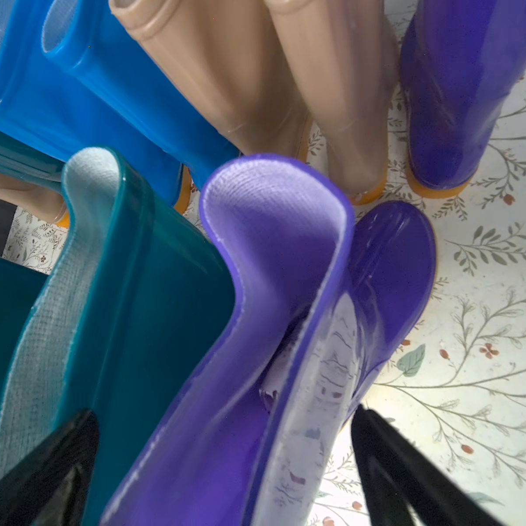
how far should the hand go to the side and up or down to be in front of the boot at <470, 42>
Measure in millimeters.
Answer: 125 to the right / 113 up
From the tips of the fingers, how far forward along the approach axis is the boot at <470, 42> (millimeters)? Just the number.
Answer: 122
